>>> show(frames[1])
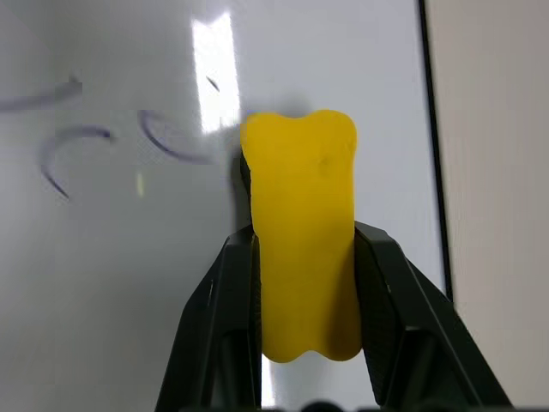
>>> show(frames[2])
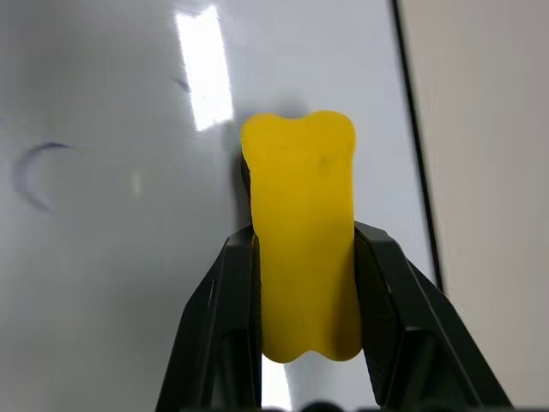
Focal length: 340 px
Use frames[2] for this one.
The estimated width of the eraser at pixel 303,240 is 2.5 cm.
